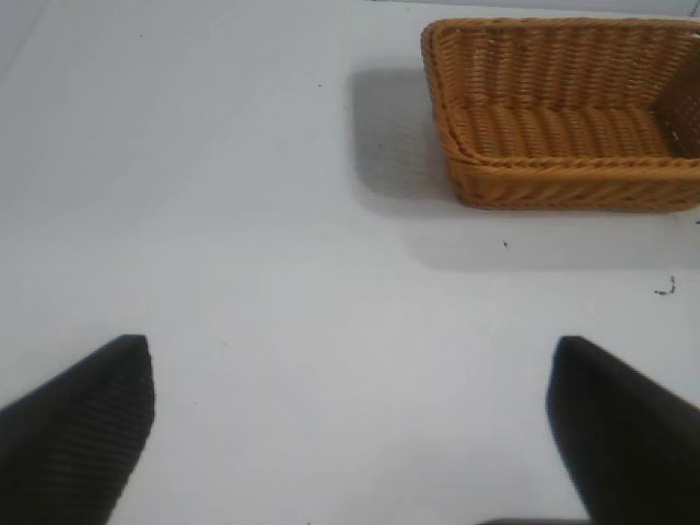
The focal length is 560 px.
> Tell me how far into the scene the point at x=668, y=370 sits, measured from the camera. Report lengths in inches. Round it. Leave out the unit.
14
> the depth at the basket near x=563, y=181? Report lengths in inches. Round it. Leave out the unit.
15
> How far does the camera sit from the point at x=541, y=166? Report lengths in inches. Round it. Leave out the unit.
14
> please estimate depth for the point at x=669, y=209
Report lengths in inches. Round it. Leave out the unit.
17
